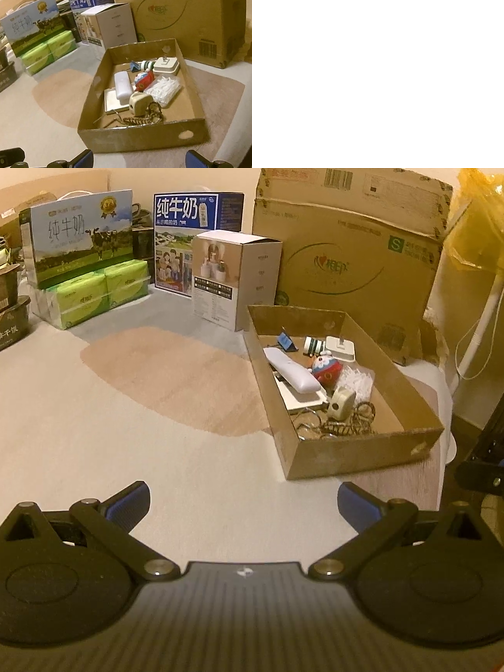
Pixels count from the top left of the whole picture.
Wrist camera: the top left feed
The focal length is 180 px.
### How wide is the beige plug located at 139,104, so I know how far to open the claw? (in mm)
41mm

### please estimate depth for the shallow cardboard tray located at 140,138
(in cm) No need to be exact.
30cm

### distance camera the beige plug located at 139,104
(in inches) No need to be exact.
14in

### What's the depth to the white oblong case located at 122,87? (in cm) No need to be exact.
42cm

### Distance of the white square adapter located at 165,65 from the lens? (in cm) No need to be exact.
46cm

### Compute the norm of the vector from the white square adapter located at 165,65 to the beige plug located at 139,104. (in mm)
161mm

